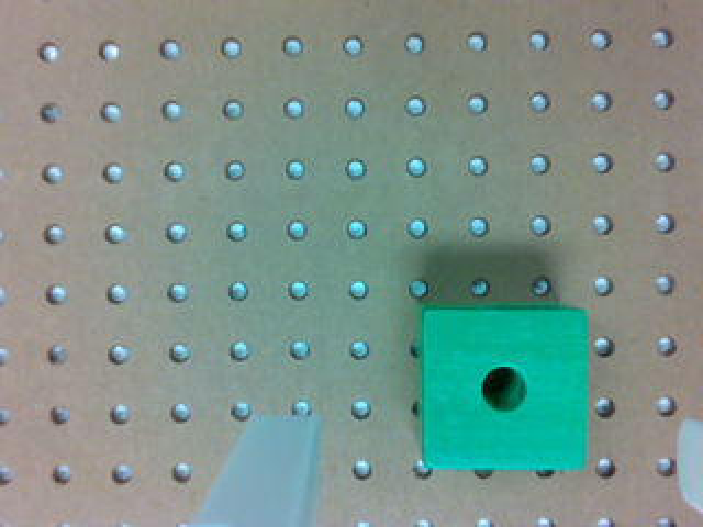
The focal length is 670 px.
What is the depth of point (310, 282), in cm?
27.2
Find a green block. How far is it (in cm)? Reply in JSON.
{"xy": [504, 402], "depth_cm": 25.2}
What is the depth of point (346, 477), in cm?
27.4
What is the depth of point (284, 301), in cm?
27.2
